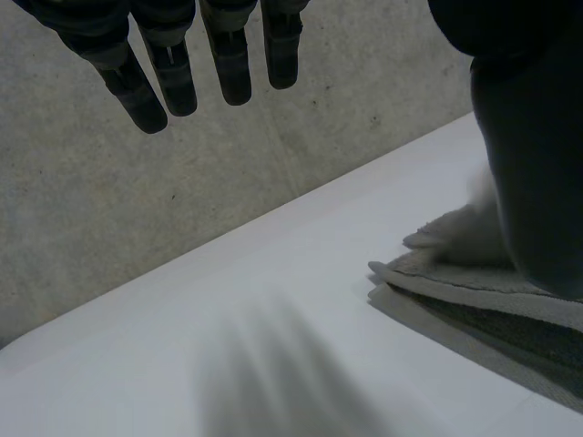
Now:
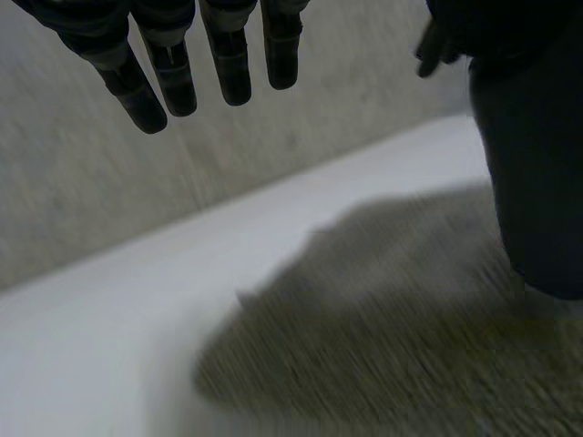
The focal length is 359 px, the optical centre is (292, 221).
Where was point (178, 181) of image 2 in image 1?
[273, 169]
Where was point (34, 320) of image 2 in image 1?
[179, 295]
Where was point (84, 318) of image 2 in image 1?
[225, 290]
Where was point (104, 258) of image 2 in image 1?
[216, 242]
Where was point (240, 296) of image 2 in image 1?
[375, 263]
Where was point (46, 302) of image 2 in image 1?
[182, 280]
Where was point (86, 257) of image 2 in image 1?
[199, 243]
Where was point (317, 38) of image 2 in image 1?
[397, 17]
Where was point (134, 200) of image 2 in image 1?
[236, 189]
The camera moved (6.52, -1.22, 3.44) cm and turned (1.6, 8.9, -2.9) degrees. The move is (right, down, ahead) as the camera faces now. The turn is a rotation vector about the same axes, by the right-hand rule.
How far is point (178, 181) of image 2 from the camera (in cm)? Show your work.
In image 1: (273, 169)
Lens distortion: small
Without the rotation = (273, 169) rotated by (-1.6, -8.9, 2.9) degrees = (219, 176)
Shift in x = 219 - 178 = 41 px
Pixels from centre = 219 - 292 = -73 px
Depth = (focal length × move right - pixels from centre × move ahead) / shift = (359 × 6.52 - (-73) × 3.44) / 41 = (2340.68 - (-251.12)) / 41 = 2591.8 / 41 = 63.2 cm
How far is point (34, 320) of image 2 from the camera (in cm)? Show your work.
In image 1: (179, 295)
Lens distortion: small
Without the rotation = (179, 295) rotated by (-1.6, -8.9, 2.9) degrees = (109, 303)
Shift in x = 109 - 34 = 75 px
Pixels from centre = 109 - 292 = -183 px
Depth = (focal length × move right - pixels from centre × move ahead) / shift = (359 × 6.52 - (-183) × 3.44) / 75 = (2340.68 - (-629.52)) / 75 = 2970.2 / 75 = 39.6 cm
